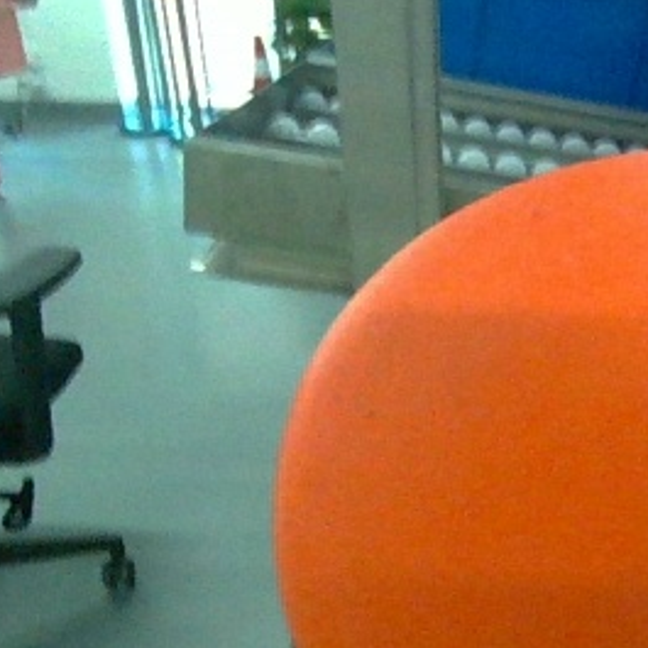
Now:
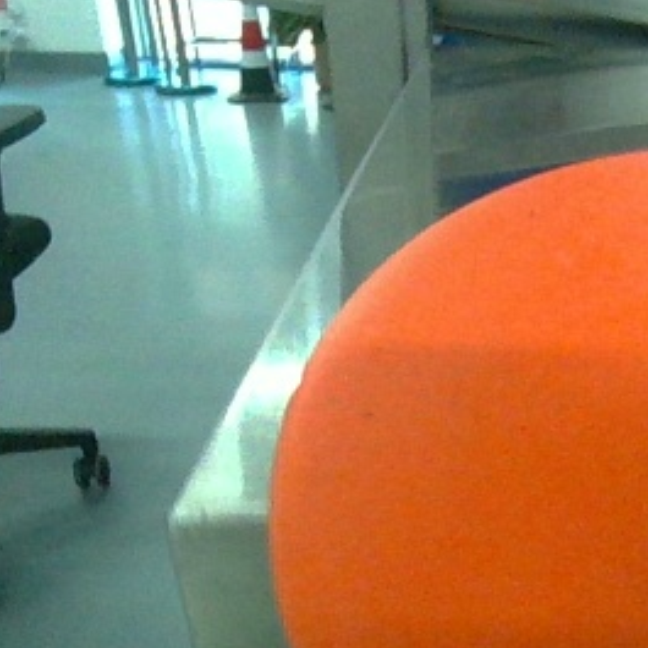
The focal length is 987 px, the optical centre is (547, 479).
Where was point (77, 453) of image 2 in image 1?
[105, 557]
